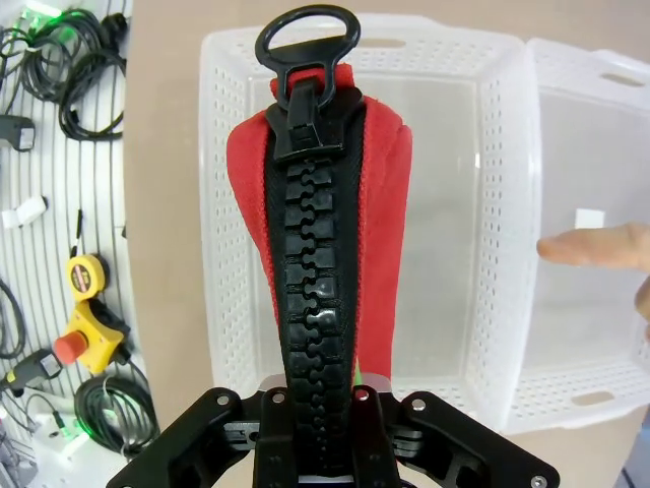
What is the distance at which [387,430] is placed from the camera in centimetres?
10.4

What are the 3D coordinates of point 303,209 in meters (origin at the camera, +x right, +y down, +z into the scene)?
(-0.006, -0.011, 0.096)

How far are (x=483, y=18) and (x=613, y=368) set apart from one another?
14.30 inches

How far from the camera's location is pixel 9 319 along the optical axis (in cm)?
49.4

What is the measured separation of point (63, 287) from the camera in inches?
18.69

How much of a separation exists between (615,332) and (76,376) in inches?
30.03

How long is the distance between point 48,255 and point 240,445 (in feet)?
1.795

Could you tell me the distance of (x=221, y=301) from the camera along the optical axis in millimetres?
248

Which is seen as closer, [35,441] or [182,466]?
[182,466]

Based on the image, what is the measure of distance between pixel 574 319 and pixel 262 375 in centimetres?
30.1

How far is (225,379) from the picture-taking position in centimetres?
24.8

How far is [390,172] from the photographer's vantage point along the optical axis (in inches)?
5.25

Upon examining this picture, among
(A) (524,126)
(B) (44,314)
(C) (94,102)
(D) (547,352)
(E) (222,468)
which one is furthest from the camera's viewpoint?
(B) (44,314)

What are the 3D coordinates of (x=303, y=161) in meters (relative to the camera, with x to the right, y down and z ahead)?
(-0.006, -0.025, 0.099)

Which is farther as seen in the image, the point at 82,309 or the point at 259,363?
the point at 82,309

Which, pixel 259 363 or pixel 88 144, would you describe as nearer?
pixel 259 363

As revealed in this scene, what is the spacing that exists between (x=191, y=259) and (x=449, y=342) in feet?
0.777

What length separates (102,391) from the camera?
0.475 meters

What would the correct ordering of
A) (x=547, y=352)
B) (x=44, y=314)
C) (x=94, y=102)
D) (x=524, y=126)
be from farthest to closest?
(x=44, y=314), (x=94, y=102), (x=547, y=352), (x=524, y=126)

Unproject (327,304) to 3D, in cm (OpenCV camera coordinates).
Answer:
(0.1, 1.3, 9.3)

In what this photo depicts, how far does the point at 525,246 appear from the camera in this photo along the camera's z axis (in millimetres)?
221

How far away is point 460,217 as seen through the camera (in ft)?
0.942

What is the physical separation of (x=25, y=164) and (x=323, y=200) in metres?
0.611
